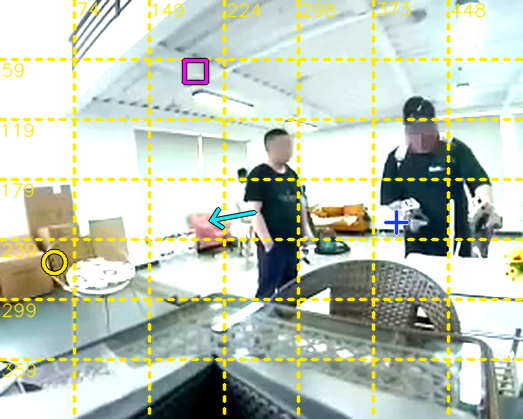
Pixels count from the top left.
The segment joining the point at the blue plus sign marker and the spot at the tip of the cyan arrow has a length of 3.79 m.
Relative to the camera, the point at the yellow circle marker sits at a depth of 2.62 m.
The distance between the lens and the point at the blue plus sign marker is 5.63 m.
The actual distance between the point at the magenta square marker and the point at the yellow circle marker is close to 2.79 m.
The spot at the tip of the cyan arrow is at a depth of 5.39 m.
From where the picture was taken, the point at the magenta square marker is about 3.04 m away.
